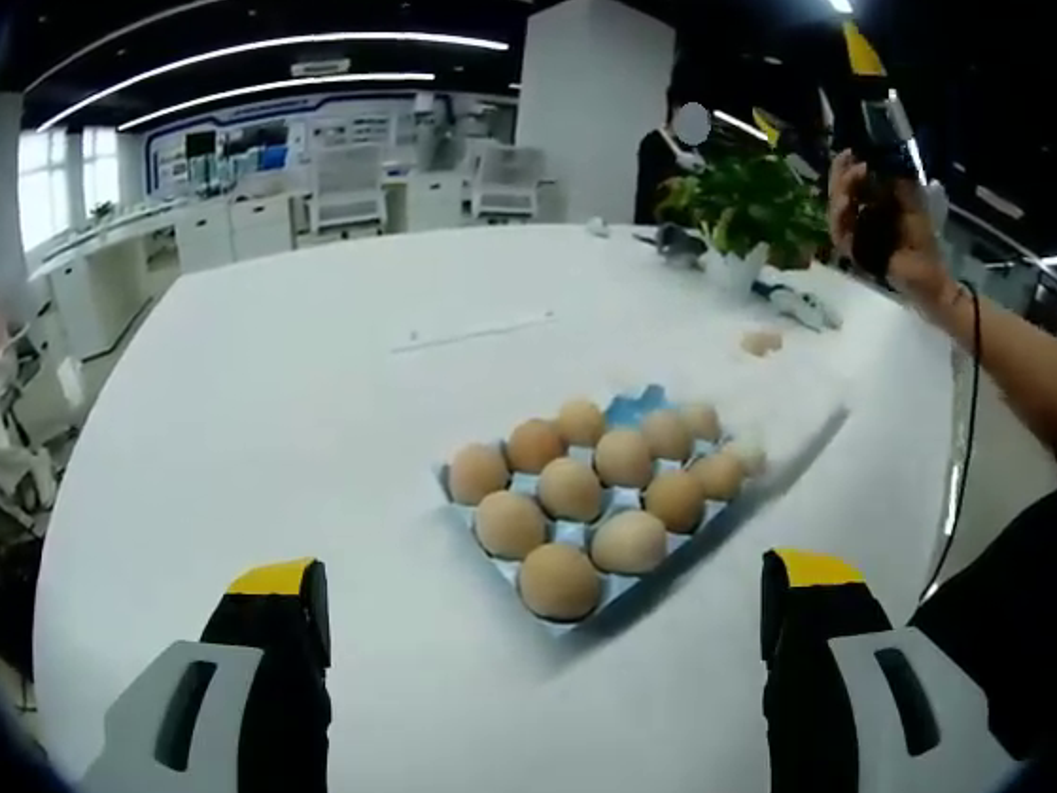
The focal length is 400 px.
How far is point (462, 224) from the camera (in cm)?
255.2
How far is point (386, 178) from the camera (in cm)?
229.3
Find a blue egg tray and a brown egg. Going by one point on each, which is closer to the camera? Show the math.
Blue egg tray: pixel (628, 409), depth ~ 36.4 cm
Brown egg: pixel (511, 523), depth ~ 21.8 cm
Depths: 21.8 < 36.4
Closer: brown egg
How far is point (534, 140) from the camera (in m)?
3.287
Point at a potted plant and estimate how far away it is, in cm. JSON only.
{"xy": [759, 216], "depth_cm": 66.0}
